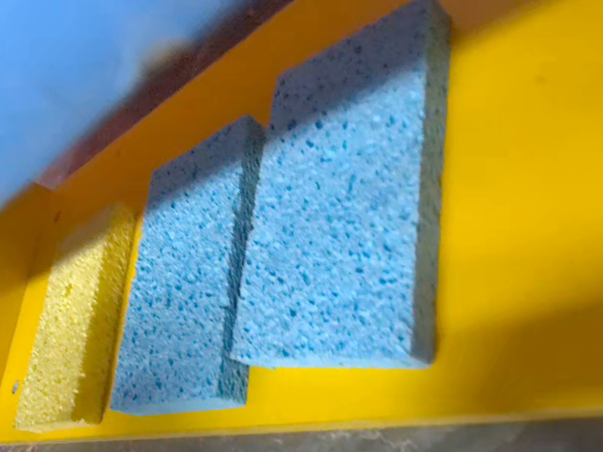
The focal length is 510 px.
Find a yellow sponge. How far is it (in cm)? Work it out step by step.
Location: (70, 363)
Opposite edges: (56, 429), (99, 213)
Apparent size = √((99 - 56)² + (429 - 213)²) = 220 px
Real size ≈ 12.0 cm
Depth = focal length · real size / apparent size = 510 · 12.0 / 220 = 27.8 cm
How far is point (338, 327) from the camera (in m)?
0.156
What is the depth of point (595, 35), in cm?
14.0
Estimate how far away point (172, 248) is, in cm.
23.7
